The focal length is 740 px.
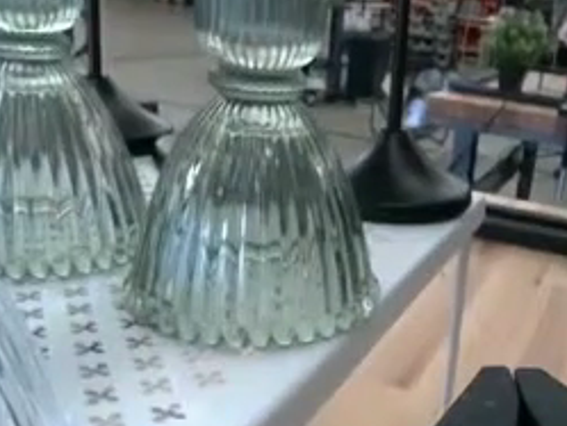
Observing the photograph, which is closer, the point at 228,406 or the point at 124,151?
the point at 228,406

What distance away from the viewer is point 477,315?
520mm

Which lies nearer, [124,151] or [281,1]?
[281,1]

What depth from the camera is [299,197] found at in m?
0.194

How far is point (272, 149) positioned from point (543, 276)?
0.457m

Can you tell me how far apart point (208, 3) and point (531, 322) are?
0.395 metres

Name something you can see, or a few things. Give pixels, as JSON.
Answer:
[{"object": "glass holders", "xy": [251, 169]}]

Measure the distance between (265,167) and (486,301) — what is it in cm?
39.1

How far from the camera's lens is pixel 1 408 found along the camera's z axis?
5.11 inches

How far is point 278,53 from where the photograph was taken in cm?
19.6

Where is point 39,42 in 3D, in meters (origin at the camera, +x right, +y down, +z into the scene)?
(-0.068, -0.048, 0.239)

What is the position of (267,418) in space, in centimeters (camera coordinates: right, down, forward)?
(-0.3, 4.5, 16.3)

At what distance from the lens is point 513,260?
62.2 centimetres

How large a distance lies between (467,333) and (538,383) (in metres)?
0.415

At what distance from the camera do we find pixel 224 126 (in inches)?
7.74

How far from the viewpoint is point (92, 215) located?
0.230m

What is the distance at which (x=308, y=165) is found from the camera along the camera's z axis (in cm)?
19.9

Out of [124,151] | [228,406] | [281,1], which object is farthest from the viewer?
[124,151]
